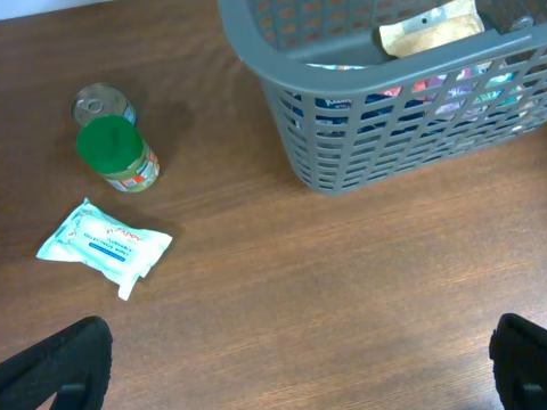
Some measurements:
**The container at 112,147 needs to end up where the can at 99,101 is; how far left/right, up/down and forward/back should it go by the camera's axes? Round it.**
6 centimetres left; 7 centimetres up; 8 centimetres forward

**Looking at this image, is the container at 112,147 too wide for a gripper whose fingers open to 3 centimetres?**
yes

